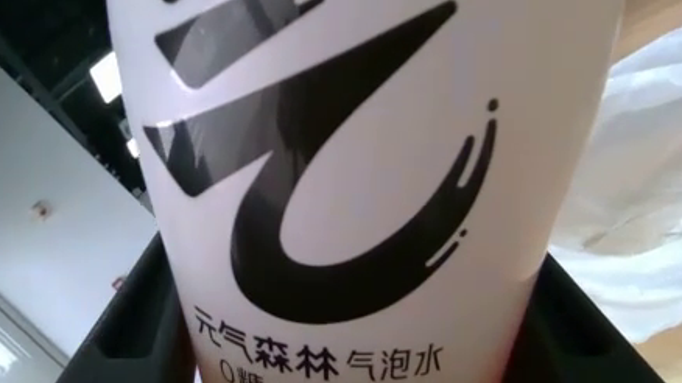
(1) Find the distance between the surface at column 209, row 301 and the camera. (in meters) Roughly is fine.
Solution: 0.07 m
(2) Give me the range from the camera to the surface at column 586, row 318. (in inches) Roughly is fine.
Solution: 3 in
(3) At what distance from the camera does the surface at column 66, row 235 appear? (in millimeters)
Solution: 3674 mm
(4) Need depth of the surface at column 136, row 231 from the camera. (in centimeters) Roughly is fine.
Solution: 377 cm
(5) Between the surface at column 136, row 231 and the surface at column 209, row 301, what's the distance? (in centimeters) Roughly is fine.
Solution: 402 cm
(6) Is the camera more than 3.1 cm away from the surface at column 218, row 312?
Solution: yes
